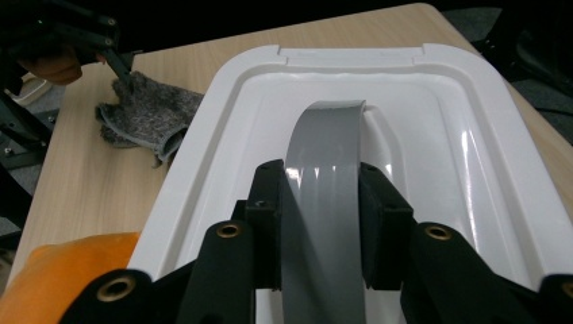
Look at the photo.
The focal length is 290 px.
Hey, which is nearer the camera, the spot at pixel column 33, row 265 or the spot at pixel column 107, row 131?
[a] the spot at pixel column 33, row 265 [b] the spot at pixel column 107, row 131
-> a
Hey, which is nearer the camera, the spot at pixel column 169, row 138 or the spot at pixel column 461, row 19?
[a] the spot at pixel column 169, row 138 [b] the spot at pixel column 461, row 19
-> a
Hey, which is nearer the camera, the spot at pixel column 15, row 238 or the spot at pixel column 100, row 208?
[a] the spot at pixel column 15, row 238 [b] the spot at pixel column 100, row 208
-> b
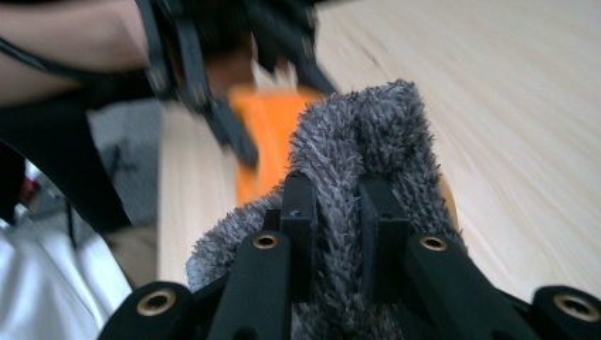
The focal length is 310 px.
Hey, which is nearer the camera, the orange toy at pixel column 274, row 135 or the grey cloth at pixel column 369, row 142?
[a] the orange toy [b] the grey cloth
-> b
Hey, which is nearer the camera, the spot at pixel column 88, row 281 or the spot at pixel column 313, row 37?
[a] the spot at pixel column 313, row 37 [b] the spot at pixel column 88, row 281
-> a
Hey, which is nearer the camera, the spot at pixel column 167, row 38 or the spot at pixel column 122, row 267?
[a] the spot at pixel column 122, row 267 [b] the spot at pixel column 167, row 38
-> b
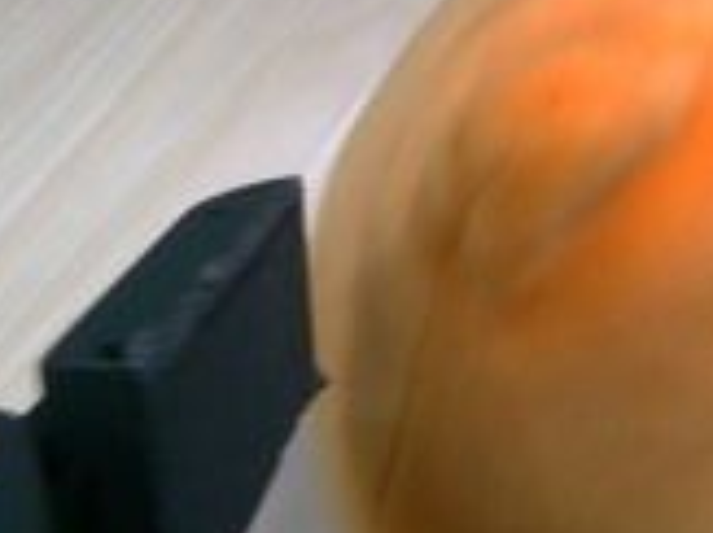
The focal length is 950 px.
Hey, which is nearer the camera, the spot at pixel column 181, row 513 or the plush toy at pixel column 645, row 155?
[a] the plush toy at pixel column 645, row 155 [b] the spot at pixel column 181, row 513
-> b
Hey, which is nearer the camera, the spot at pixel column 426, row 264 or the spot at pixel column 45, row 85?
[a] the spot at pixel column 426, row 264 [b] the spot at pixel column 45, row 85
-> a
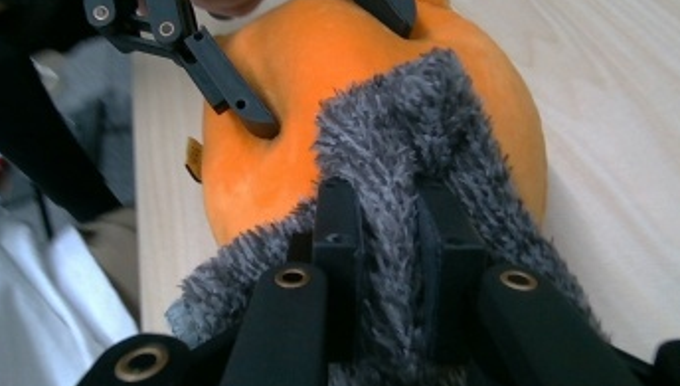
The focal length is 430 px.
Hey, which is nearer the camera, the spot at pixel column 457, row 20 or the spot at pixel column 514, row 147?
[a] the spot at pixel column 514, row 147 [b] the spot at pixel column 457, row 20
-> a
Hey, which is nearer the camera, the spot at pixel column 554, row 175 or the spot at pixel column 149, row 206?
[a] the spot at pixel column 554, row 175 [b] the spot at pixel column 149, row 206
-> a
